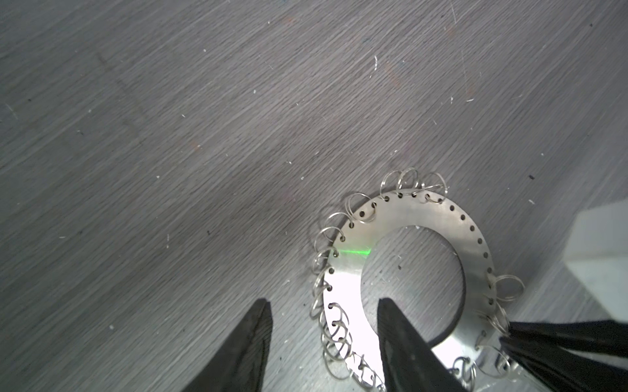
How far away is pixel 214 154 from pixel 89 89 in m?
0.09

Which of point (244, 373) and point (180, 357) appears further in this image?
point (180, 357)

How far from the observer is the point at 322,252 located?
163 millimetres

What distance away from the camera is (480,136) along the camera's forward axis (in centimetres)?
19.0

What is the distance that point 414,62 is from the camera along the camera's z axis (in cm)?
18.9

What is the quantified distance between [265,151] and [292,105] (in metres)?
0.04

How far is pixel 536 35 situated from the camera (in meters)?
0.21

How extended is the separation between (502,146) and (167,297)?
11.22 inches

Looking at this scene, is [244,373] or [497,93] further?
[497,93]

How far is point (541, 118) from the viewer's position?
0.657 ft

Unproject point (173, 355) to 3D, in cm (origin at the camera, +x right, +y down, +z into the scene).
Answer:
(-9.7, 10.3, 14.3)

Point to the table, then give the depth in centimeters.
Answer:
(170, 136), 15.6 centimeters

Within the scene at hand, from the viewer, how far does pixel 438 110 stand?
0.615 ft

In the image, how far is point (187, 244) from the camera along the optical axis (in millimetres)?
151

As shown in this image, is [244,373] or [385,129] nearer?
[244,373]

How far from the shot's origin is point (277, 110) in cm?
16.9

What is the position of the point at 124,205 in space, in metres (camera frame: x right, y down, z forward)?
(-0.134, 0.012, 0.148)

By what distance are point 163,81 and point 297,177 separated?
0.12 m
